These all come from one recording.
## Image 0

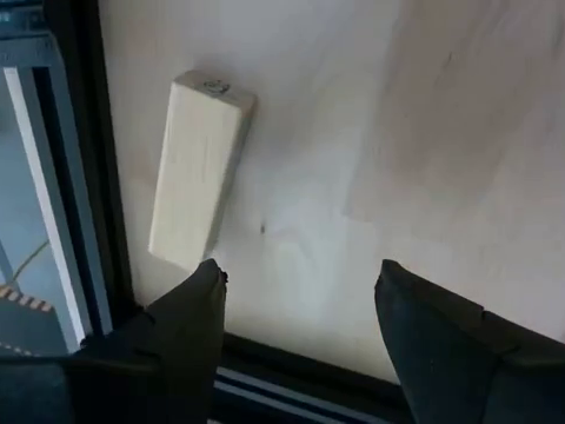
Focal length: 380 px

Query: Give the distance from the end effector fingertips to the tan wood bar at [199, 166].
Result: Approximately 5.1 cm
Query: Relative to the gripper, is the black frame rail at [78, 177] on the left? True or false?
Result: True
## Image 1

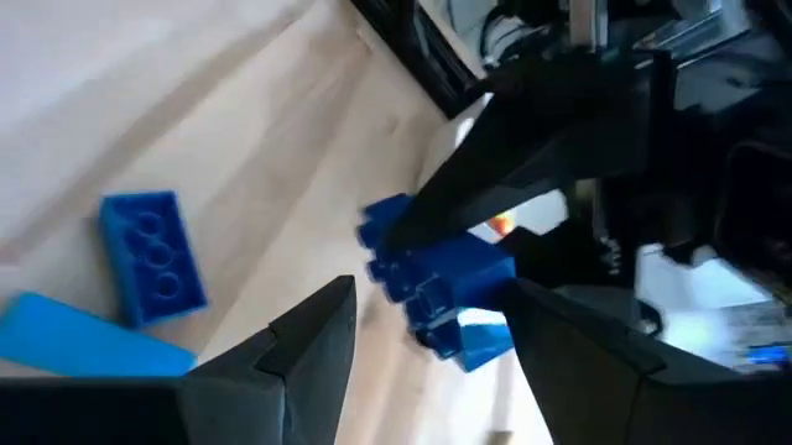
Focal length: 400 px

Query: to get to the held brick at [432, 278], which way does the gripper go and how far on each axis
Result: Left 0.2 cm; up 0.3 cm; forward 0.2 cm
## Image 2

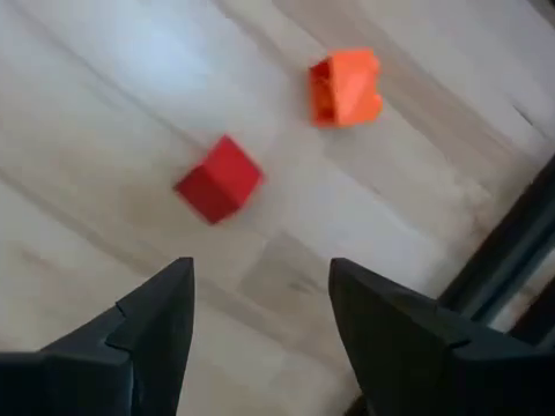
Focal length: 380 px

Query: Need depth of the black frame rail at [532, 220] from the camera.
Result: Approximately 21.8 cm
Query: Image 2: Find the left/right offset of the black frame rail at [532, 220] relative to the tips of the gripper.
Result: Right 16.6 cm
